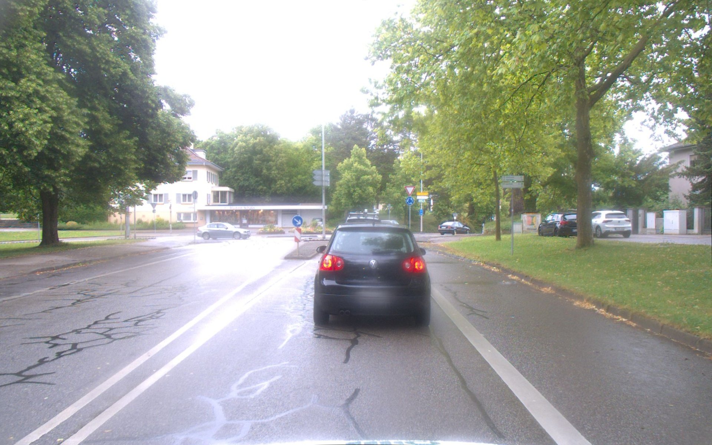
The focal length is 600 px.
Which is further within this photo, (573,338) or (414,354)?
(573,338)

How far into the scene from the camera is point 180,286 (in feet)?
46.7

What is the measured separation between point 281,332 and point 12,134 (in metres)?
16.8

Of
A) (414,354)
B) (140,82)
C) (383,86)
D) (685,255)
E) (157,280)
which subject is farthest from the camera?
(140,82)

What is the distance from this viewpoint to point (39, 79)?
22.6m

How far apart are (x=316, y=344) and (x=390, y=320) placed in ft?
4.85

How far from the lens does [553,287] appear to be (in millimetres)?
14333

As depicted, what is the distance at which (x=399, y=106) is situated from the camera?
19.2 m

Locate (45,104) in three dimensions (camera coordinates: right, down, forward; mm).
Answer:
(-11902, -4095, 22499)

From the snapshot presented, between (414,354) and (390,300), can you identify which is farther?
(390,300)

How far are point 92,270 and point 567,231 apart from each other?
23.8 meters

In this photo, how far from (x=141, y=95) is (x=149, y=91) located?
1.66 ft

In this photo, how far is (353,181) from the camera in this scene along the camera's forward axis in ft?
257

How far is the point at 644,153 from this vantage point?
157 feet

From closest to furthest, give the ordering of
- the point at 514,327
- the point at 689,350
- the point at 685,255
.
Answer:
the point at 689,350 → the point at 514,327 → the point at 685,255

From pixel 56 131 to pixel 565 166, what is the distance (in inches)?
1537

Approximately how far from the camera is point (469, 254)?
24.6m

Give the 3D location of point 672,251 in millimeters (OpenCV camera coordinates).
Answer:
(9428, 934, 18170)

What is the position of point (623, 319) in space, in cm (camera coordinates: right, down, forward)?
(440, 162, 1007)

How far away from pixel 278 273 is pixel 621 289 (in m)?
8.91

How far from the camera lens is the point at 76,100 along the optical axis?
2715 centimetres

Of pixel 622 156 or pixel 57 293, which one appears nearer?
pixel 57 293

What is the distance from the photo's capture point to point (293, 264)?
66.5 feet
